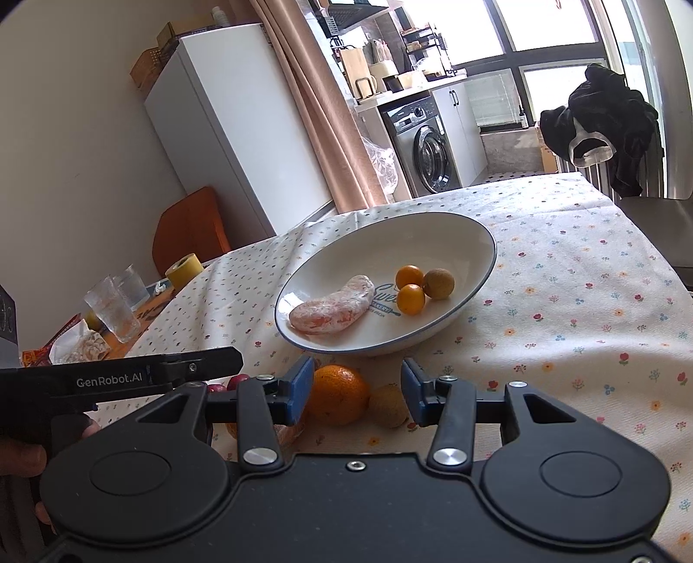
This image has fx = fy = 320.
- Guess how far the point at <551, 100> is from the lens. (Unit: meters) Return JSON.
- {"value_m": 1.924}
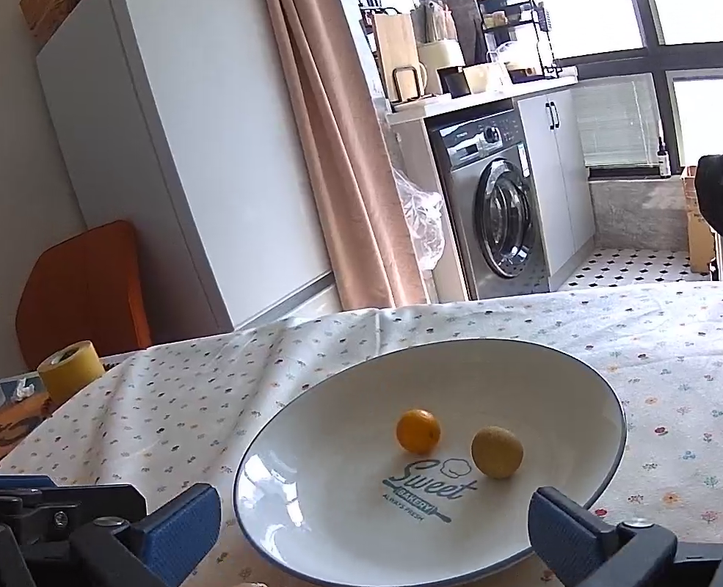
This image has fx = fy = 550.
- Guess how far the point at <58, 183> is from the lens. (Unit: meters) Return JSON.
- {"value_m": 1.323}
